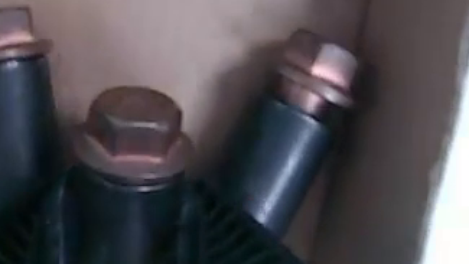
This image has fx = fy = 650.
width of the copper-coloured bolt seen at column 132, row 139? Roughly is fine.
2 centimetres
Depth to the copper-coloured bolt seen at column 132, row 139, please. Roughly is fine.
11 centimetres
